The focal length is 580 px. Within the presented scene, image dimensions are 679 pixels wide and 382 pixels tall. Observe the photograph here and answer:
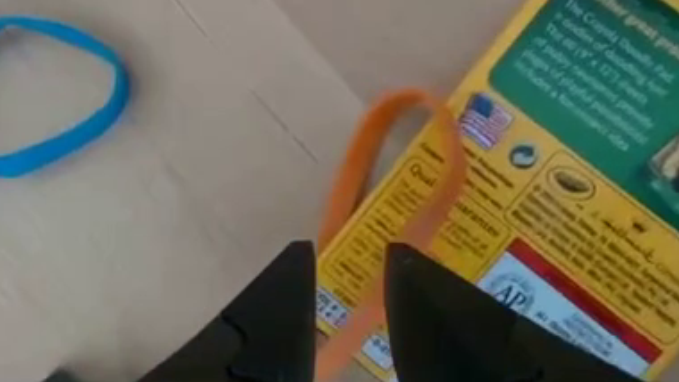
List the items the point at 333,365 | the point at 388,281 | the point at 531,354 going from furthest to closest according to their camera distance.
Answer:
the point at 333,365
the point at 388,281
the point at 531,354

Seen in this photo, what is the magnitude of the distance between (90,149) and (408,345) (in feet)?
0.325

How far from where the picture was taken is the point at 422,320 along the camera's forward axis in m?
0.087

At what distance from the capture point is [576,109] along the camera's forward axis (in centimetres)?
12.4

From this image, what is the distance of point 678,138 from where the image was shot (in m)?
0.122

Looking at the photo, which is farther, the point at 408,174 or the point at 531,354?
the point at 408,174

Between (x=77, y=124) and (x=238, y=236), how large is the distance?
5.2 centimetres

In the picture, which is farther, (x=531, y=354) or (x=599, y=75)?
(x=599, y=75)

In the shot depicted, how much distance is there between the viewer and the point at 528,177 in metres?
0.126

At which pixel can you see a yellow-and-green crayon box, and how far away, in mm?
(626, 156), 123 mm

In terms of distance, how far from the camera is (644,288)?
0.126m

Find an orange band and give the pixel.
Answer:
[397,207]

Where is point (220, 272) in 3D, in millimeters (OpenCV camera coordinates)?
(-30, 20, 146)

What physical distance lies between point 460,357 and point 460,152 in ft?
0.196

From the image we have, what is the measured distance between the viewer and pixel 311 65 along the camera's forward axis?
0.456 ft

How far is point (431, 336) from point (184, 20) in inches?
3.92

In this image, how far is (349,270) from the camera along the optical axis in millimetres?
131

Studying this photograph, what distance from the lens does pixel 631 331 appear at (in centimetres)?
12.7

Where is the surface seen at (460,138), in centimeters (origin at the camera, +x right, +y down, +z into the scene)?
(2.5, -1.1, 12.6)
